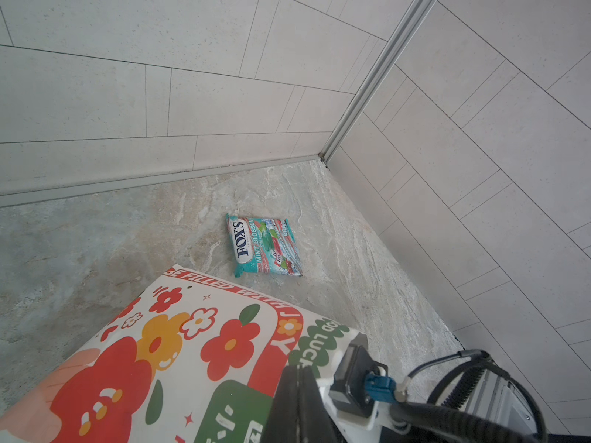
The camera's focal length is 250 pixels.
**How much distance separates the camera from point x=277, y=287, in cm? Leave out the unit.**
49

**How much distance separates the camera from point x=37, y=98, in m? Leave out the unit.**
0.33

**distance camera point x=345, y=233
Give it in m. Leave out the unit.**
0.68

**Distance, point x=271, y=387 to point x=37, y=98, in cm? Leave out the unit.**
44

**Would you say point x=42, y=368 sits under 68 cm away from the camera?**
yes

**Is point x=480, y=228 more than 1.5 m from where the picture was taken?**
no

